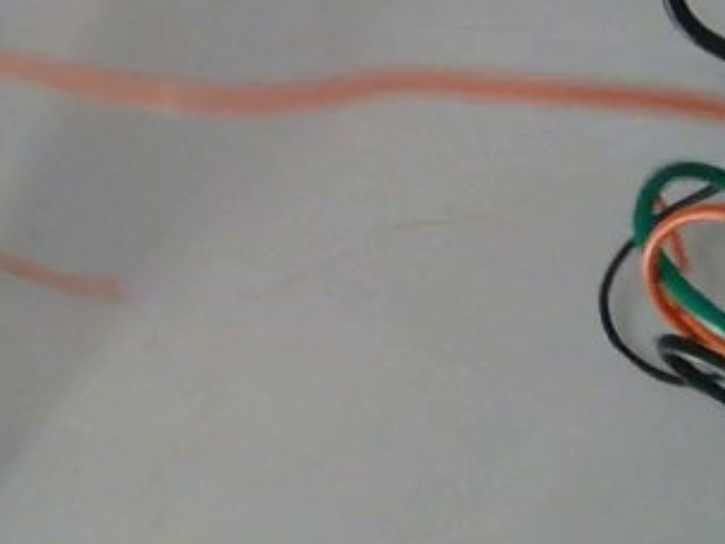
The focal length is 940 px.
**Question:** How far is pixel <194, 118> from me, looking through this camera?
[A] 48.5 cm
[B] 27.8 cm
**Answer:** B

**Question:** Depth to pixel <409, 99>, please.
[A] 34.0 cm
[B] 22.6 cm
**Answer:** B

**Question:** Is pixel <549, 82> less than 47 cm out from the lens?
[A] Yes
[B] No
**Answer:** A

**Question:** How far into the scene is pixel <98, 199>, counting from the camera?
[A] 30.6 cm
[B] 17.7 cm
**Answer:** A

